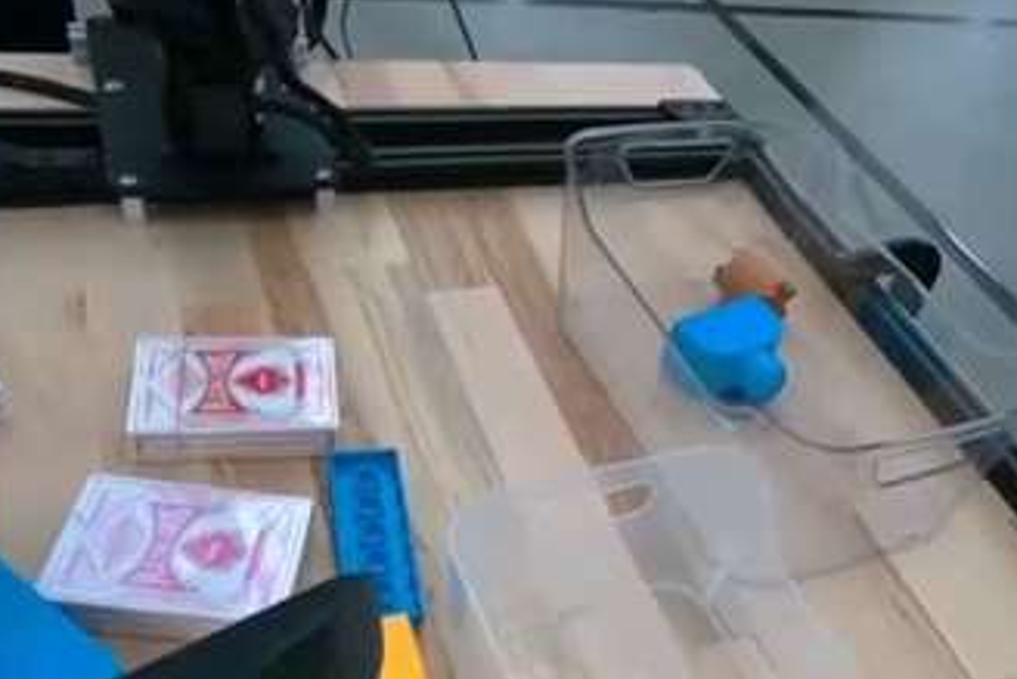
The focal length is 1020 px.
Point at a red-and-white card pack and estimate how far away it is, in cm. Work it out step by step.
Pixel: (178, 553)
Edges: (58, 545), (295, 573)
Size in the image = √((295 - 58)² + (573 - 545)²) = 239 px
Actual size ≈ 9.2 cm
Depth = focal length × actual size / size in the image = 1020 × 9.2 / 239 = 39.3 cm
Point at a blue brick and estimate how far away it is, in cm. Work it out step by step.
Pixel: (364, 472)
Edges: (337, 544), (410, 533)
Size in the image = √((410 - 337)² + (544 - 533)²) = 74 px
Actual size ≈ 3.1 cm
Depth = focal length × actual size / size in the image = 1020 × 3.1 / 74 = 42.7 cm
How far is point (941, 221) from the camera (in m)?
2.658
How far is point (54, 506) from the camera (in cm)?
43.2
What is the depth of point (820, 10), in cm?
356.5
